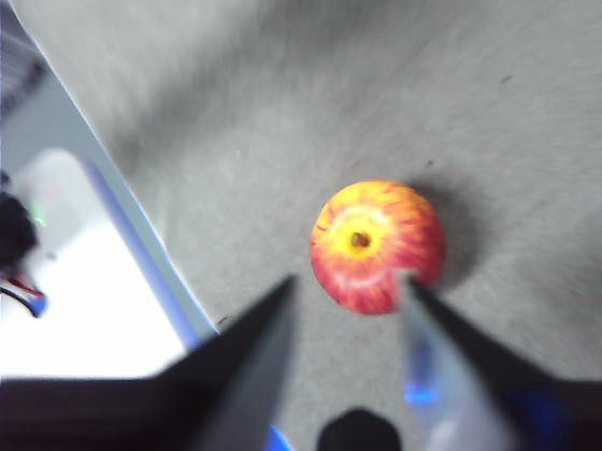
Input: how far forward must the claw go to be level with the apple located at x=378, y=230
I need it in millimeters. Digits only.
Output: 108
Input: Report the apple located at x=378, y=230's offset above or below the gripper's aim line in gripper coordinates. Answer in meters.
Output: 0.035 down
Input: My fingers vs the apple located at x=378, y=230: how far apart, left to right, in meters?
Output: 0.014 right
